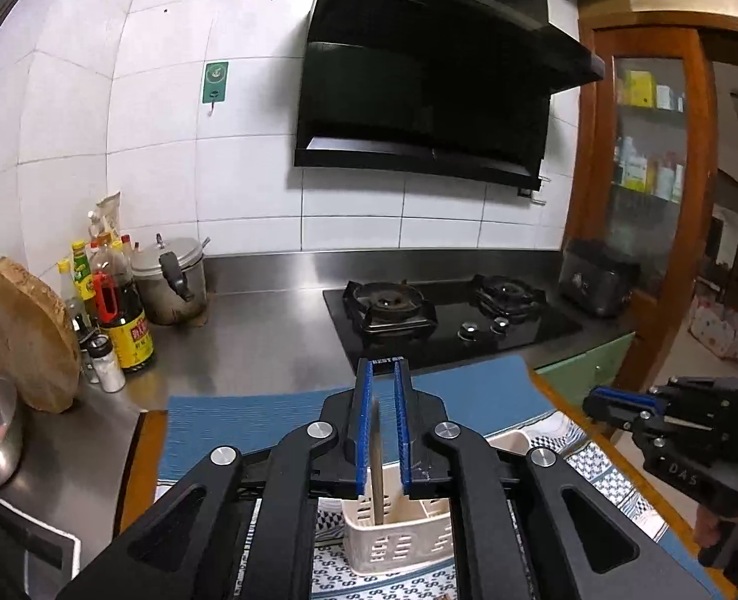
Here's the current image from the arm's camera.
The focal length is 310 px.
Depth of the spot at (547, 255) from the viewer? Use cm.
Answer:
123.3 cm
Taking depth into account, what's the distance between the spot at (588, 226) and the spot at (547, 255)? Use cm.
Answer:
25.9 cm
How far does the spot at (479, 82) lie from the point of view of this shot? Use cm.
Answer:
77.8 cm
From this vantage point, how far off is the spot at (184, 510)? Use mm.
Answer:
45 mm
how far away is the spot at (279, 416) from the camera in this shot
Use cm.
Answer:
45.8 cm
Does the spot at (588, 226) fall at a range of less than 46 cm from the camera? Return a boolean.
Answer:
False
